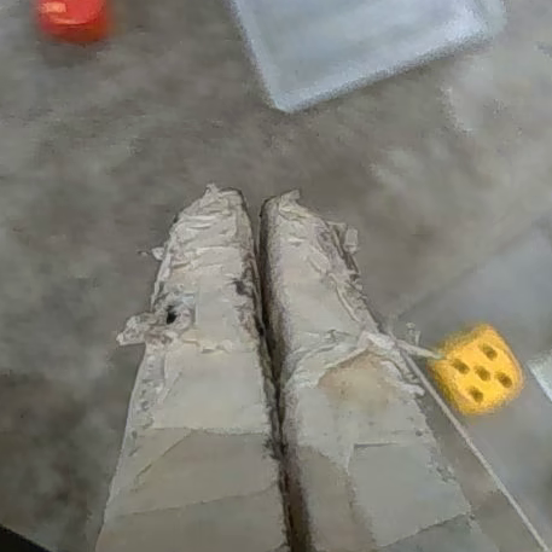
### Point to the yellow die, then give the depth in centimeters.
(475, 370), 53.8 centimetres

